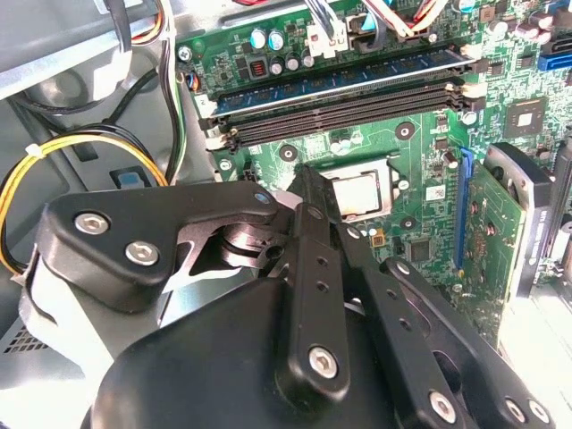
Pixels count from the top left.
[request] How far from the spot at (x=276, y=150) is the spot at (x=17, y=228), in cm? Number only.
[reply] 16.0
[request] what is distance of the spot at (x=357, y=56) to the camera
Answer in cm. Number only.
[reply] 19.7
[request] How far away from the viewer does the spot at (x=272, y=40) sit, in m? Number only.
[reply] 0.185
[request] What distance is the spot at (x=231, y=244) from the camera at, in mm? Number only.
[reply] 115
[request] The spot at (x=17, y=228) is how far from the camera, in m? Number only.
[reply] 0.202
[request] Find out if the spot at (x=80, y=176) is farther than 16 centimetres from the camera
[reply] Yes
